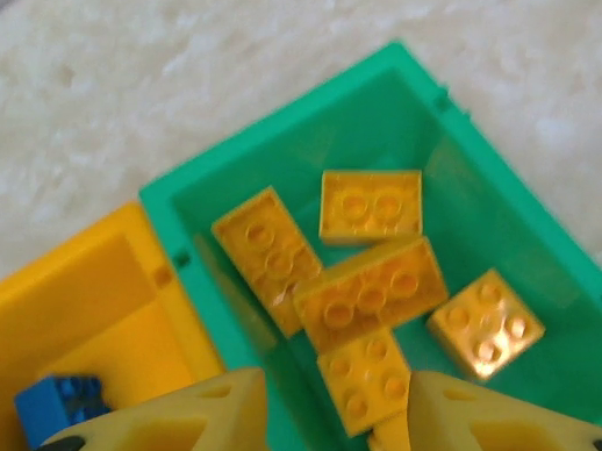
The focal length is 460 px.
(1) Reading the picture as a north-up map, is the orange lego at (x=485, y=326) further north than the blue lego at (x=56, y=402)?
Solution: yes
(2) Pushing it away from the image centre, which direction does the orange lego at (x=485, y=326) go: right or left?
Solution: right
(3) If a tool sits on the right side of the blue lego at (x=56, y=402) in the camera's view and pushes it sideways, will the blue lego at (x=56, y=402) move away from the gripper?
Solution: yes
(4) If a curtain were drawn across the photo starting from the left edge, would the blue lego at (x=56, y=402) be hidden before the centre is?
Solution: yes
